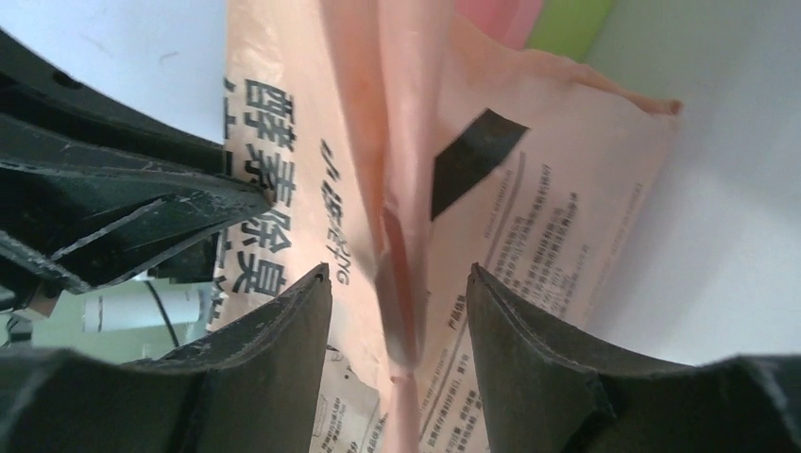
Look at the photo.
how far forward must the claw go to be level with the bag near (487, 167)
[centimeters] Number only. 4.0
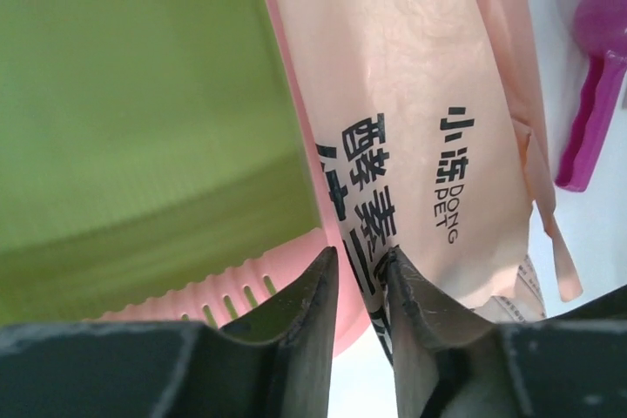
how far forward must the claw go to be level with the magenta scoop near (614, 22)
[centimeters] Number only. 20.1
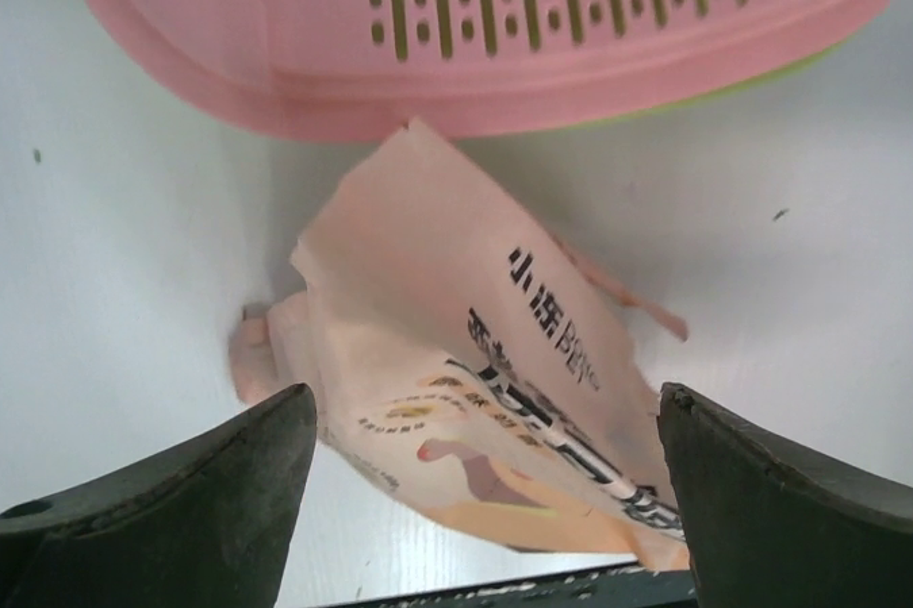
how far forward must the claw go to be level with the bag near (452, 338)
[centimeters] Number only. 1.7
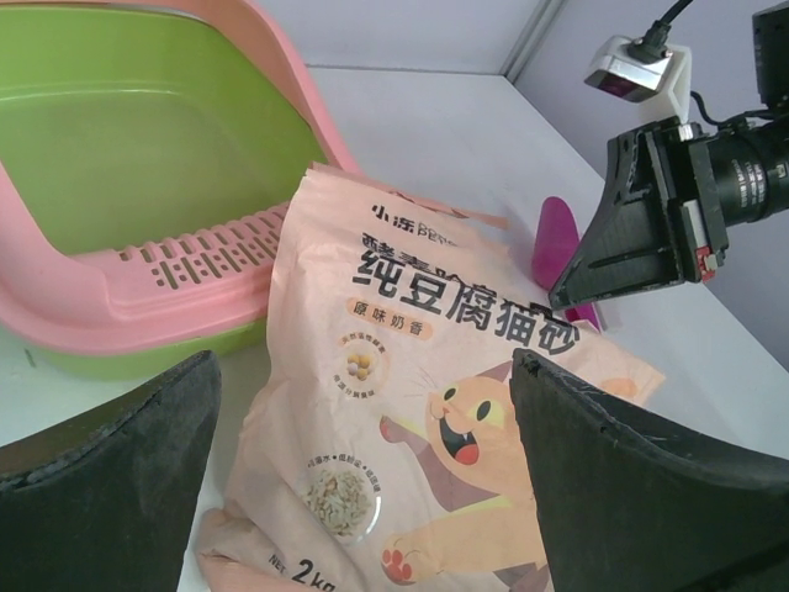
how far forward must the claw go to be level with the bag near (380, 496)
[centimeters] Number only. 2.1
